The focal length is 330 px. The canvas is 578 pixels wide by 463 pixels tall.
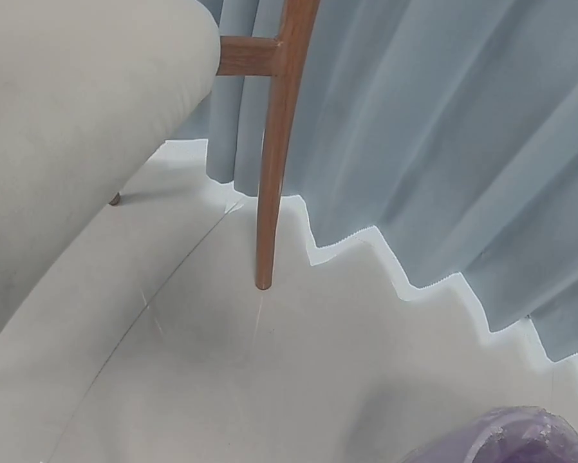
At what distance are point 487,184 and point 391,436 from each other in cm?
41.7

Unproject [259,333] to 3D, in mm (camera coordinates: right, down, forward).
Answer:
(-52, 159, 535)

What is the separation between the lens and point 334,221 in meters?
0.59

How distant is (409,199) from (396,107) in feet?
0.63

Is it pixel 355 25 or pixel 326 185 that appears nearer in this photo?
pixel 355 25

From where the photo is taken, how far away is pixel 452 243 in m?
0.51

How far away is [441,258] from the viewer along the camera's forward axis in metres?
0.54

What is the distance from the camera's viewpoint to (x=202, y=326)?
53.3 cm

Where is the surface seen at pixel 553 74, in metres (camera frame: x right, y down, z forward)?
(0.289, -0.215, 0.314)

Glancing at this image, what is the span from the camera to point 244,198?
28.35 inches

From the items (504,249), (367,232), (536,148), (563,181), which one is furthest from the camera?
(367,232)

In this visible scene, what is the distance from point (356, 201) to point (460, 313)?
1.042ft

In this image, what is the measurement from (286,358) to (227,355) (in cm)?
9.2

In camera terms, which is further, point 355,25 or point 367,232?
point 367,232

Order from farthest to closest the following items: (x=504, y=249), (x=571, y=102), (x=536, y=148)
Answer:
1. (x=504, y=249)
2. (x=536, y=148)
3. (x=571, y=102)

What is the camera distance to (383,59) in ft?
1.28

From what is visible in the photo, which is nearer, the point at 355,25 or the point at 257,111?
the point at 355,25

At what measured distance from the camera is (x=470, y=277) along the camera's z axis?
0.62 meters

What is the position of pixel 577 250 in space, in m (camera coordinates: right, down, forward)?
(0.426, 0.002, 0.384)

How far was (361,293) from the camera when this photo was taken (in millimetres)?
608

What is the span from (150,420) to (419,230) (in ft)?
1.73

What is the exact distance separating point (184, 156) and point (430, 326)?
0.64 meters

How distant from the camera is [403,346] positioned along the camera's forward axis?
54.5cm
